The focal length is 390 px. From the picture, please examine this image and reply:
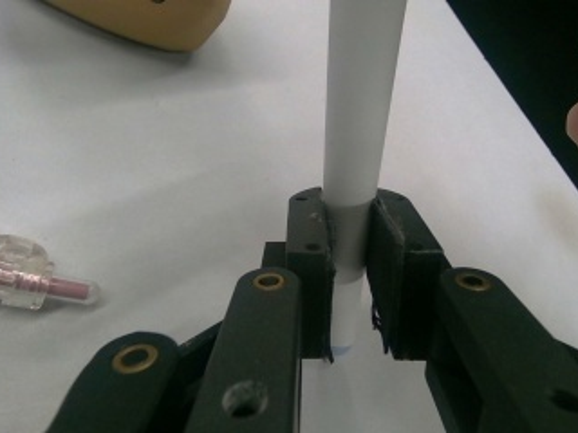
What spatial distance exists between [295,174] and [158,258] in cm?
7.4

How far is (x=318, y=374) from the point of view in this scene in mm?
137

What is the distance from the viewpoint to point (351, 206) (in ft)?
0.319

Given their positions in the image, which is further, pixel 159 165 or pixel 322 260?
pixel 159 165

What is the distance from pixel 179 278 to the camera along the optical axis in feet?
0.409

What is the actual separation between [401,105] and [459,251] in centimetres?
10.6

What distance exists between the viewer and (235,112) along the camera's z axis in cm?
17.0

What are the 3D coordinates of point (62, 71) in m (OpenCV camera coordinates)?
(-0.075, -0.048, 0.132)

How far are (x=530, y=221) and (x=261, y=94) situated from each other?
0.243 m

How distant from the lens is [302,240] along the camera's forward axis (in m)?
0.082

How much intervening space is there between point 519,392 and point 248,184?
0.403 feet

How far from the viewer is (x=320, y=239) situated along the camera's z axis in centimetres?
8.2

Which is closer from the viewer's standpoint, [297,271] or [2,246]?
[297,271]

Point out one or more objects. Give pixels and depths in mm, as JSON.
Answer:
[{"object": "white pen", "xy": [360, 136], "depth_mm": 87}]

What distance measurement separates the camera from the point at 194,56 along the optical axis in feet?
0.557

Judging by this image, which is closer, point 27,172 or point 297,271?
point 297,271

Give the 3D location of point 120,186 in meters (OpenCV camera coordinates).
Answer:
(-0.053, -0.009, 0.126)

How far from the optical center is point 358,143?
0.287 feet
